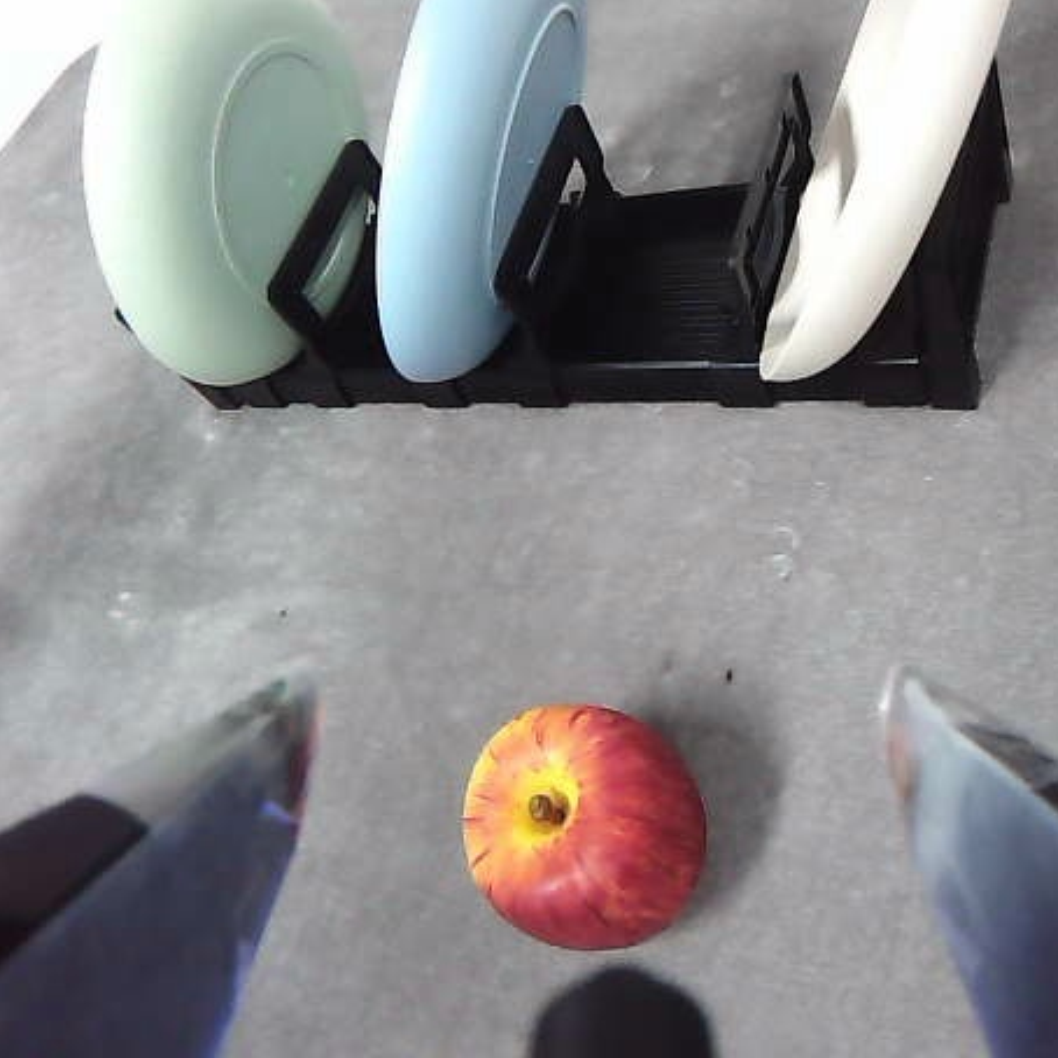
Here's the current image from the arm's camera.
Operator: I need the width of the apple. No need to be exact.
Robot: Just about 7 cm.
